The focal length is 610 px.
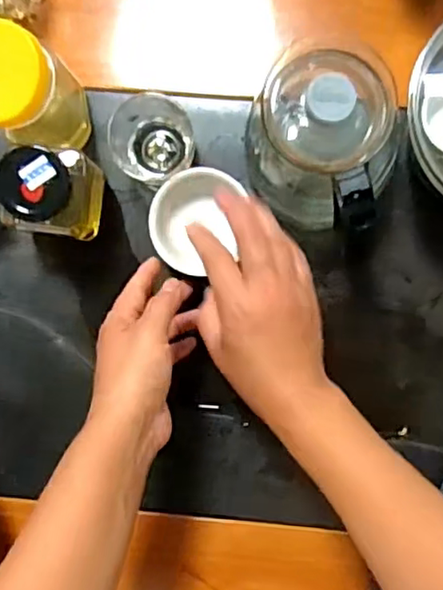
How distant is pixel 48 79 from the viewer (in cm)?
46.8

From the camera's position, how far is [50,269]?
1.850 feet

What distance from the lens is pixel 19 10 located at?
0.566m

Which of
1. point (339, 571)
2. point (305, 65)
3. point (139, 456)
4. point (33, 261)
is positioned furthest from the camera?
point (33, 261)

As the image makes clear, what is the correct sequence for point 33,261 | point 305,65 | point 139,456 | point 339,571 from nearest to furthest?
point 139,456 → point 305,65 → point 339,571 → point 33,261

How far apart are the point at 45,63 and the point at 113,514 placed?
32.0 cm

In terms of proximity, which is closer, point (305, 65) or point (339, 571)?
point (305, 65)

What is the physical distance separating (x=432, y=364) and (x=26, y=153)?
1.222ft

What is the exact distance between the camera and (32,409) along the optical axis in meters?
0.560

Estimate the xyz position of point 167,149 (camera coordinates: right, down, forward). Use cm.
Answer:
(-4.7, -12.5, 55.2)

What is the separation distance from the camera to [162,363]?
411 mm

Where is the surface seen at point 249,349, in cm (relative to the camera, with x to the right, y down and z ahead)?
(1.9, 3.8, 41.2)

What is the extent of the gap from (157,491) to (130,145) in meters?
0.305

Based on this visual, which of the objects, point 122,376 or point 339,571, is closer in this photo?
point 122,376

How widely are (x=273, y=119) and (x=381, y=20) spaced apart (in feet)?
0.585

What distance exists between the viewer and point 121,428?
38.7 centimetres

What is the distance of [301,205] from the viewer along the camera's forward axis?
55.0 centimetres

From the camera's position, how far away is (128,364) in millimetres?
405

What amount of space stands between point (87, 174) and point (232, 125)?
13.7 cm

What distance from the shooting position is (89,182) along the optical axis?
1.691 ft

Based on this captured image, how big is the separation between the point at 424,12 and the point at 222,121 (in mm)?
188

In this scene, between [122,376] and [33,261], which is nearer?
[122,376]

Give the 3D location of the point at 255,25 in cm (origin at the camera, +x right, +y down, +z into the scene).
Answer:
(3.0, -23.4, 55.8)
